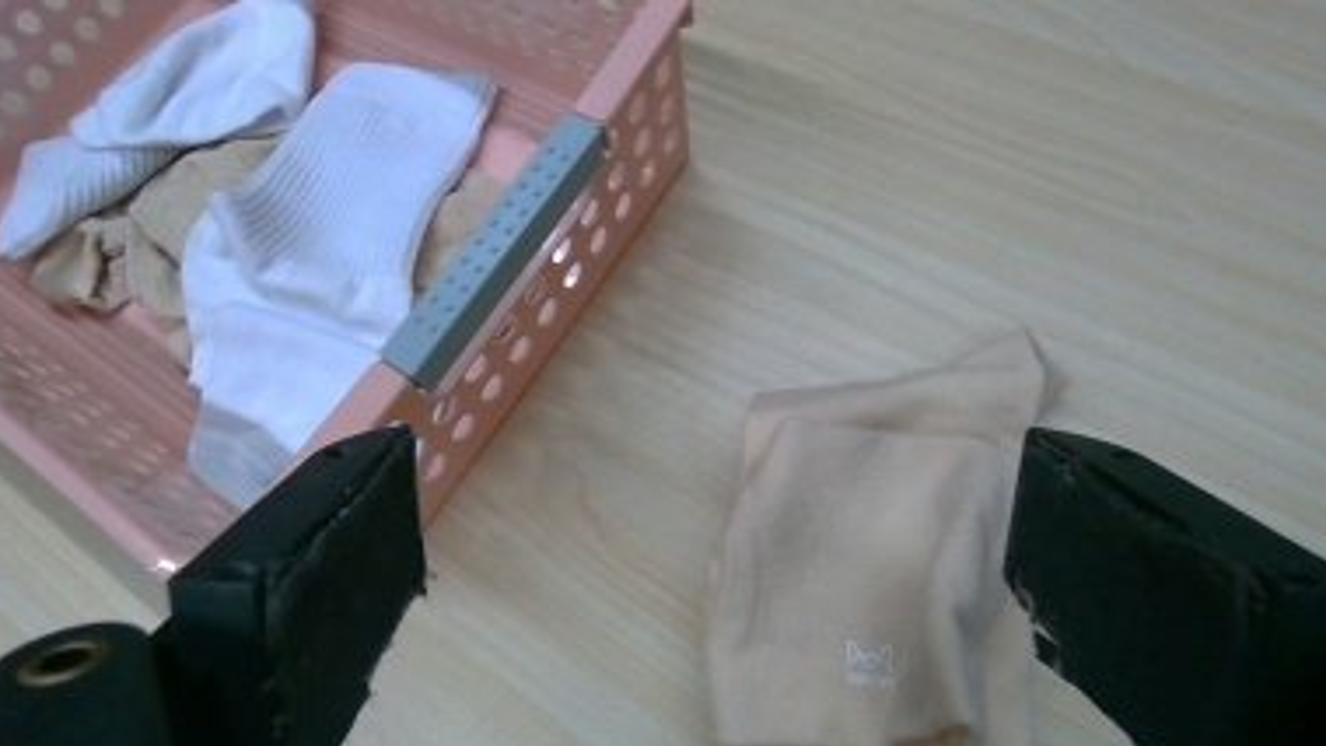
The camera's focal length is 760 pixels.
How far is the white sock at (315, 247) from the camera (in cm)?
28.8
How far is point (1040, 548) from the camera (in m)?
0.088
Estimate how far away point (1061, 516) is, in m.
0.084
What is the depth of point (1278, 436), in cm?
21.7
